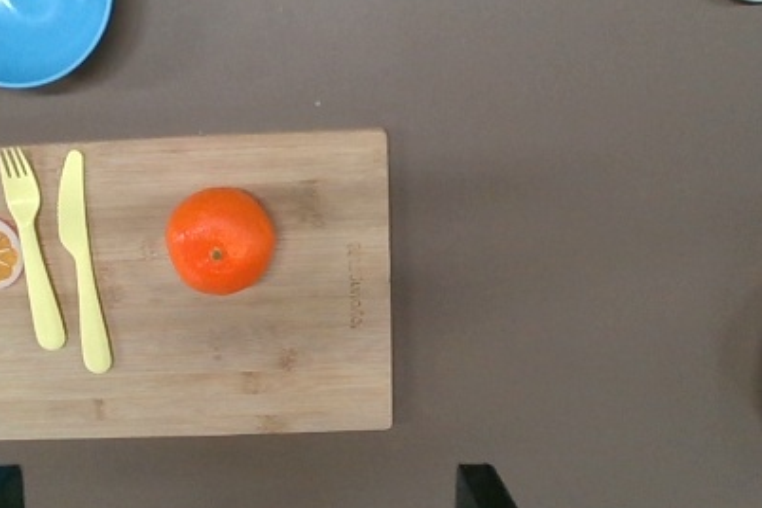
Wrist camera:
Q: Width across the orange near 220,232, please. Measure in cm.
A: 7.2 cm
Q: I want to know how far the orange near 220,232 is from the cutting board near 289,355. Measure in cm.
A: 13.3 cm
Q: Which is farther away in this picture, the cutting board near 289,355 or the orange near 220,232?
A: The cutting board
